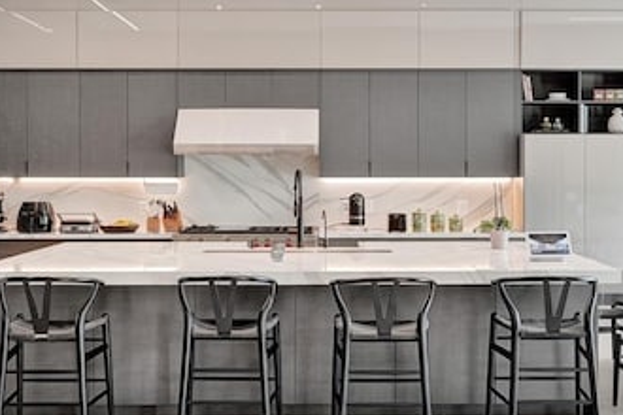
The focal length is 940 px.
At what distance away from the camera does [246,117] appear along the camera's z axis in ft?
27.2

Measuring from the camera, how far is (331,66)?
826cm

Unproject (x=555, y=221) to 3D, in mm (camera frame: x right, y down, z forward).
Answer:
(2145, 124, 8225)

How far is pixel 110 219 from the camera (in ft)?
28.7

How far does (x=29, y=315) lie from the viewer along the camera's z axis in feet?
17.5

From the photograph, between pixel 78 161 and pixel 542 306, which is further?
pixel 78 161

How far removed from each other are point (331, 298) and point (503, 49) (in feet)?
12.7

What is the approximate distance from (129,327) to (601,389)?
295 cm

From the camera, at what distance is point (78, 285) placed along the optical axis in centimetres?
506

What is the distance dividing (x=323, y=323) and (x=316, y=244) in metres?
2.50

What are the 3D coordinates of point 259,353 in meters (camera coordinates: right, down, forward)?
(-0.26, 0.72, 4.71)

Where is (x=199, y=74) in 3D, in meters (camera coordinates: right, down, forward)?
(-1.00, -1.18, 8.41)

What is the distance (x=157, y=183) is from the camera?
28.4ft

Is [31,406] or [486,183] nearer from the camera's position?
[31,406]

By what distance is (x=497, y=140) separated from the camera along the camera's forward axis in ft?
27.4

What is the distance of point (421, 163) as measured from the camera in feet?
27.5

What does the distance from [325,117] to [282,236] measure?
1.18 m

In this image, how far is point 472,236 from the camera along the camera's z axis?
8.12 m

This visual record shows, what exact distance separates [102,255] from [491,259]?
2.26 m

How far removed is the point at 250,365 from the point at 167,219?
353 centimetres

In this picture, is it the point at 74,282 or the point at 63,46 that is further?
the point at 63,46
